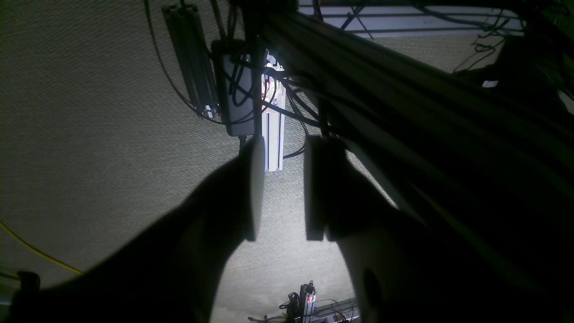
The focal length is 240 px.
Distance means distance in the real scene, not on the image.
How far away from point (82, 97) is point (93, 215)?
1.158ft

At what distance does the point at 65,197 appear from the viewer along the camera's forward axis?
61.9 cm

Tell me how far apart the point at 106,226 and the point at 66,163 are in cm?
22.8

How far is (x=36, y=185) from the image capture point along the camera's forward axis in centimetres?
58.2

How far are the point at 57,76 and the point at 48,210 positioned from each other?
0.38 metres

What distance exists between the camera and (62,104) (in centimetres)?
49.6

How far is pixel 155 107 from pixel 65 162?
26.1cm

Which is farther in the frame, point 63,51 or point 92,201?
point 92,201

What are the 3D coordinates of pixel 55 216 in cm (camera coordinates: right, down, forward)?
(-63.5, 14.1, 64.5)

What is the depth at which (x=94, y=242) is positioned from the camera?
2.388 feet

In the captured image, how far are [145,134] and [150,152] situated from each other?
5.1cm

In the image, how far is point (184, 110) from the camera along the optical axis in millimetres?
564

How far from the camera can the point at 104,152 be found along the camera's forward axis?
577 mm

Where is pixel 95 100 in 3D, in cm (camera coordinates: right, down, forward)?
(-41.1, -13.4, 50.6)

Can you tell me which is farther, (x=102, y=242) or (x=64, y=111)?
(x=102, y=242)

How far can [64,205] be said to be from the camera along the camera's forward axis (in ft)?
2.07

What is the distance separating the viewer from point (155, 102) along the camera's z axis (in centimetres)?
53.8

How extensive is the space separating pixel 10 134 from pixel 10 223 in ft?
0.95

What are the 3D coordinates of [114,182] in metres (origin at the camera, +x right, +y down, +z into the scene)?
(-0.460, 0.047, 0.628)

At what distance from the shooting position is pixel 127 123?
0.55 meters
